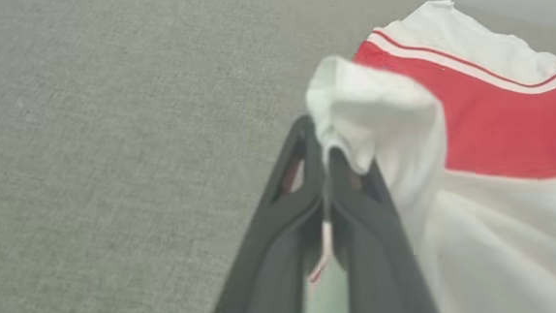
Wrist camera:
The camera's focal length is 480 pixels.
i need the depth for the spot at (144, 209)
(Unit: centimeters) Around 24.9 centimeters.
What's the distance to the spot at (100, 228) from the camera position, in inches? The spot at (100, 228) sits about 9.5 inches away.
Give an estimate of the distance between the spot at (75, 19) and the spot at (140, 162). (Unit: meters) About 0.144 meters, straight-line.
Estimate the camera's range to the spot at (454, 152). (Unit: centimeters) It's roughly 28.7 centimeters from the lens.
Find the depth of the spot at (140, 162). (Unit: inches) Around 10.5 inches.
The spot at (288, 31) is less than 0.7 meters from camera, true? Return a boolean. true
